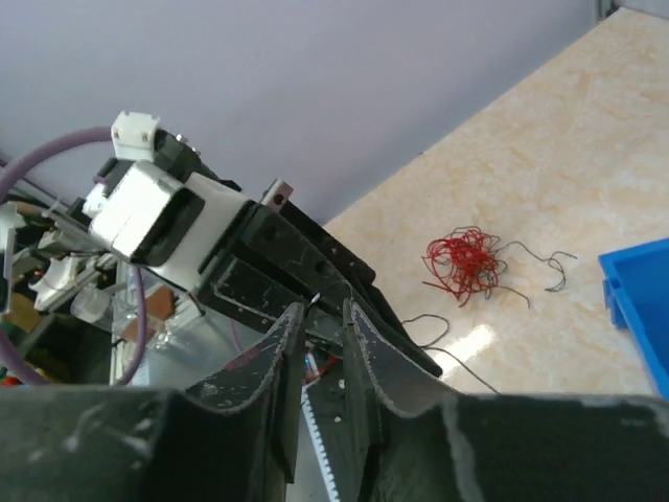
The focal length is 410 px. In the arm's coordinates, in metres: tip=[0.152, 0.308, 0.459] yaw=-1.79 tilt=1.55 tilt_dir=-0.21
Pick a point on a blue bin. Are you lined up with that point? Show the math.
Blue bin: pixel (635, 271)
Where the gripper would land, going straight down: (527, 487)
Offset right in the picture ≈ 0.174 m
Offset up in the picture ≈ 0.175 m
Picture right, in the arm's axes = (cos(yaw), sin(yaw)) = (cos(-1.79), sin(-1.79)) = (-0.217, -0.976)
Picture up, in the arm's axes = (-sin(yaw), cos(yaw)) = (0.976, -0.217)
Move = offset right * picture right + offset up * picture up = 0.174 * (-0.217, -0.976) + 0.175 * (0.976, -0.217) = (0.133, -0.208) m
Goal = tip + move = (0.152, 0.308) + (0.133, -0.208) = (0.285, 0.100) m
Distance to move = sqrt(0.133^2 + (-0.208)^2) = 0.247 m
Lined up (within 0.02 m)? 0.247 >= 0.02, so no
